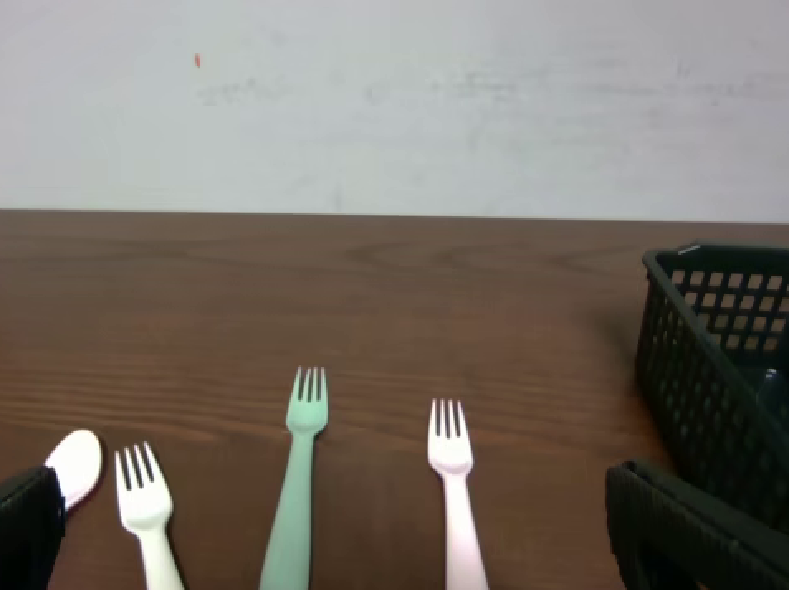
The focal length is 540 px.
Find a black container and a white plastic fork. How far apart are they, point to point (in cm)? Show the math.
Black container: at (755, 356), depth ≈ 36.9 cm
White plastic fork: at (144, 503), depth ≈ 28.5 cm
Difference in the image plane ≈ 39.7 cm
Depth difference = 36.9 − 28.5 = 8.4 cm
Straight-line distance = √(difference in the image plane² + depth difference²) = √(39.7² + 8.4²) = 40.6 cm
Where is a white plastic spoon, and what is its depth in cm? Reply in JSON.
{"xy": [75, 460], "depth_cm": 31.0}
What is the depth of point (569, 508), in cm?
28.6
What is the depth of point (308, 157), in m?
0.588
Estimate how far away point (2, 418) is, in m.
0.345
